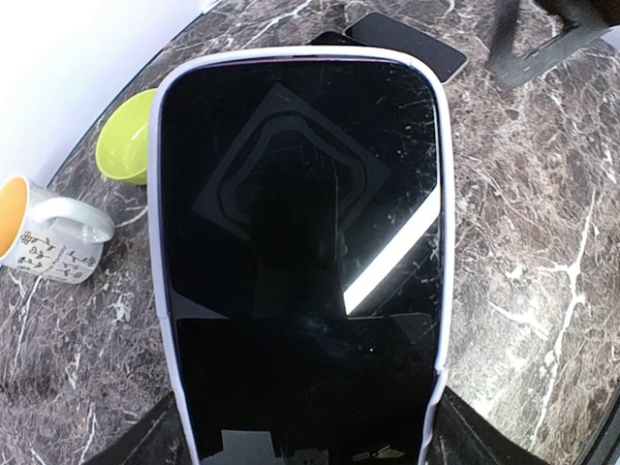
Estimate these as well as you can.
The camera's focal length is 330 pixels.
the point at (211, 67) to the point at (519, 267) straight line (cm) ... 29.1
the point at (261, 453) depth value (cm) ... 8.3
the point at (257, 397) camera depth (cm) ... 8.2
